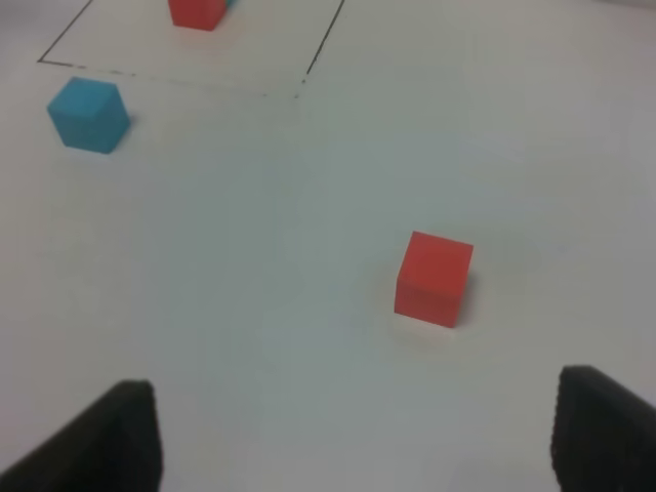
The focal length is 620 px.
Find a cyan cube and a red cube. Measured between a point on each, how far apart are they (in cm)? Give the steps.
Cyan cube: at (90, 114), depth ≈ 46.5 cm
Red cube: at (435, 278), depth ≈ 37.3 cm
Offset across the image ≈ 26.6 cm
Depth offset = 46.5 - 37.3 = 9.2 cm
Straight-line distance = √(offset across the image² + depth offset²) = √(26.6² + 9.2²) = 28.1 cm
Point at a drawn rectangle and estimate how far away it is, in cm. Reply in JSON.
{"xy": [318, 45], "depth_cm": 58.3}
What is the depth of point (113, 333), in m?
0.390
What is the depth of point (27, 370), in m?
0.375
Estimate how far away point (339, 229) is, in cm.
44.1
